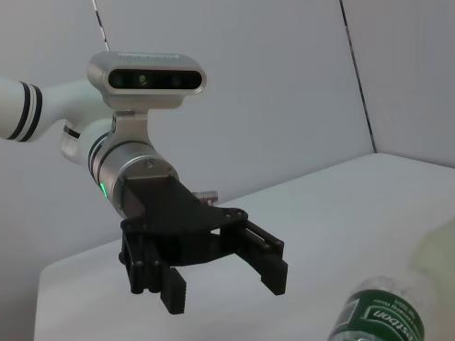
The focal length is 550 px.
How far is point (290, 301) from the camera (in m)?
0.558
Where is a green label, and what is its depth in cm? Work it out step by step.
Position in the image: (380, 313)
Endpoints: (341, 313), (419, 317)
Span in the image = sqrt((419 - 341)**2 + (317 - 313)**2) = 78 px
Real span ~ 5.2 cm
Distance = focal length * real span / span in the image = 550 * 5.2 / 78 = 36.7 cm
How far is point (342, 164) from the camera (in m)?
1.007
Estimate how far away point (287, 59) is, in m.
0.969
